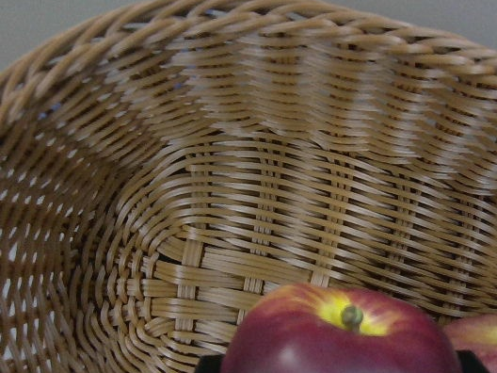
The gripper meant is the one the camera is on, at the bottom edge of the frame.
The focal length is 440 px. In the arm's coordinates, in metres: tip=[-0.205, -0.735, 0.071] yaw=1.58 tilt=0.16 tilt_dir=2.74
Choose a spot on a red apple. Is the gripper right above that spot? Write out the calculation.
Red apple: at (331, 362)
Spot straight below the gripper: (335, 368)
Gap right in the image: about -0.006 m
Gap up in the image: about 0.014 m
Image right, in the arm's axes = (cos(yaw), sin(yaw)) = (cos(1.58), sin(1.58)) = (-0.009, 1.000)
Image up, in the arm's axes = (-sin(yaw), cos(yaw)) = (-1.000, -0.009)
Move = gap right * image right + gap up * image up = -0.006 * (-0.009, 1.000) + 0.014 * (-1.000, -0.009) = (-0.014, -0.006) m
Goal = tip + move = (-0.205, -0.735) + (-0.014, -0.006) = (-0.219, -0.741) m
Distance to move = sqrt((-0.014)^2 + (-0.006)^2) = 0.015 m
Lined up (within 0.02 m)? 0.015 < 0.02, so yes
